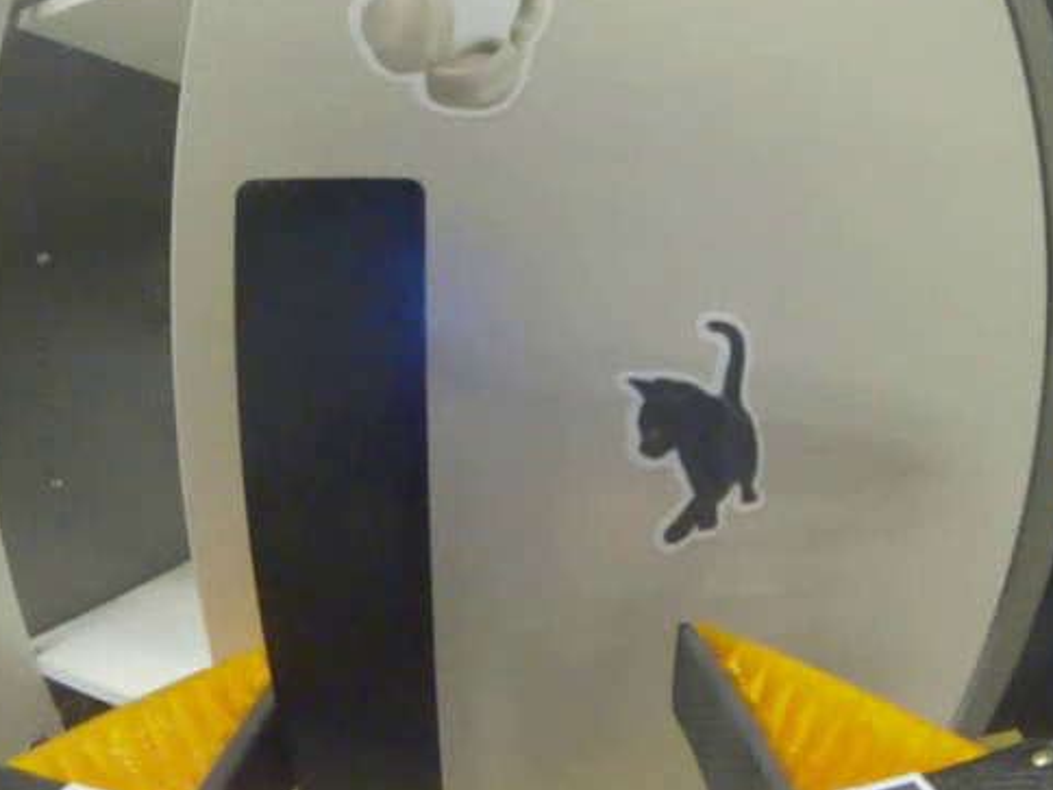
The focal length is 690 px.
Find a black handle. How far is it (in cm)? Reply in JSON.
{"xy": [333, 490], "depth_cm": 11.1}
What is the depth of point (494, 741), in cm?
15.3
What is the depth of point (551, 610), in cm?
15.1
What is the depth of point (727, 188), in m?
0.15
